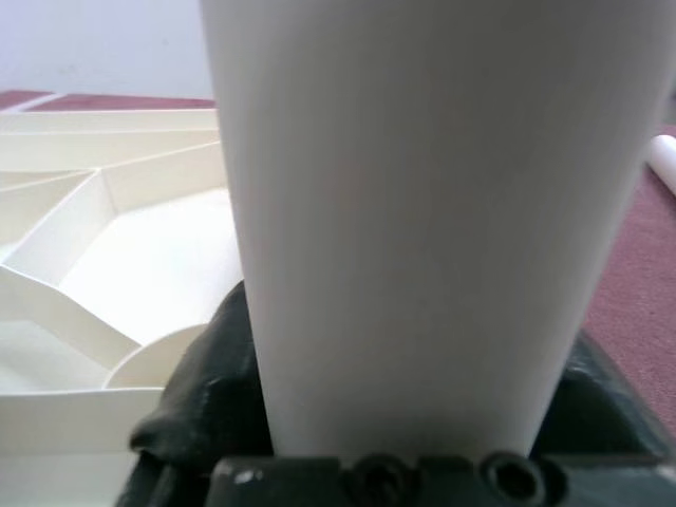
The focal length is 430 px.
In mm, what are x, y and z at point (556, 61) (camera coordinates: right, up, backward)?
(23, 20, -44)

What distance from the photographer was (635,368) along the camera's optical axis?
0.555ft

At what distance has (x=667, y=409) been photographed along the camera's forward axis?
0.155 metres

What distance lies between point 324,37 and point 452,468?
0.054 m

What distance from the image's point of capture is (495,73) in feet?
0.146

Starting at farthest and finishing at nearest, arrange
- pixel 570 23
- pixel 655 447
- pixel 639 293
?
pixel 639 293
pixel 655 447
pixel 570 23

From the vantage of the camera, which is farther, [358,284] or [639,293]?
[639,293]

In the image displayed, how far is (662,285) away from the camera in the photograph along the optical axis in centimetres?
20.7

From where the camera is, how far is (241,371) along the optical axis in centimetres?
6.2

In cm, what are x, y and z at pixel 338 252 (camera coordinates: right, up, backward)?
(0.0, -0.1, -5.6)

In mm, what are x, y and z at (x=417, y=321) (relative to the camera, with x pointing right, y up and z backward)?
(11, -10, -60)

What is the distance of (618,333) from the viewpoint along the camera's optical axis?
0.602 ft

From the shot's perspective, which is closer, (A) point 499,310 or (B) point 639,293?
(A) point 499,310

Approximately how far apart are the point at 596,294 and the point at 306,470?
0.196m

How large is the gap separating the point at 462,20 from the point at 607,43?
1.6 cm

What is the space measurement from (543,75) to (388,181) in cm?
2.0

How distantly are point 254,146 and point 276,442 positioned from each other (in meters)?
0.043

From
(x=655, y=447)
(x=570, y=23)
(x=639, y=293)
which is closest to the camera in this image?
(x=570, y=23)

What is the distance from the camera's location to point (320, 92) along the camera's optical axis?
48 mm

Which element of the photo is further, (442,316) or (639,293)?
(639,293)

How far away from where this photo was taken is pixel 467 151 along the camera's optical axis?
0.158 feet

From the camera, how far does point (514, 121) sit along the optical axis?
4.7 centimetres
